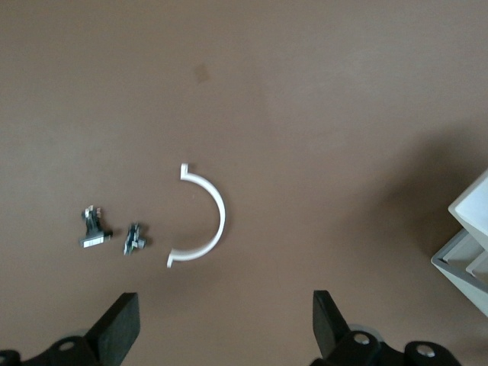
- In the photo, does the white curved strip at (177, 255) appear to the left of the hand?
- yes
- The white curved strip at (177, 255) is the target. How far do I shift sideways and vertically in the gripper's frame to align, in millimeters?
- Move the gripper 121 mm left and 102 mm down.
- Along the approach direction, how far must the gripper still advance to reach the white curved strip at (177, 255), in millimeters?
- The white curved strip at (177, 255): 386 mm.
